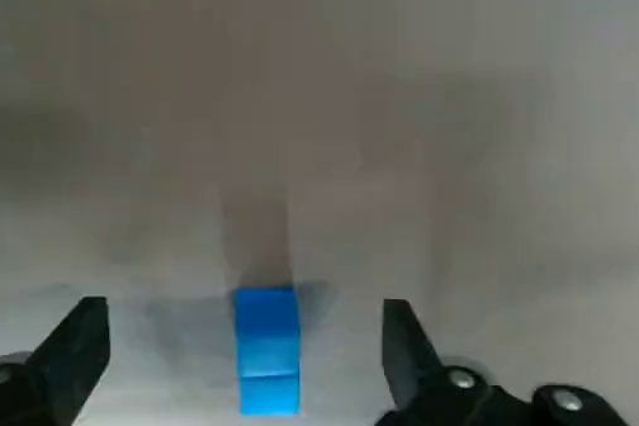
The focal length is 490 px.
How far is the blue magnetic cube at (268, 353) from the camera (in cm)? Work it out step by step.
Actual size ≈ 4.1 cm
Endpoints: (266, 288), (271, 414)
Apparent size = √((271 − 266)² + (414 − 288)²) = 126 px
Distance from the camera = focal length × actual size ÷ apparent size = 490 × 4.1 ÷ 126 = 15.9 cm
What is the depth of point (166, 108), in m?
0.132
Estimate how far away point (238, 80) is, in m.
0.130
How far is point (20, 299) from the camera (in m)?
0.157
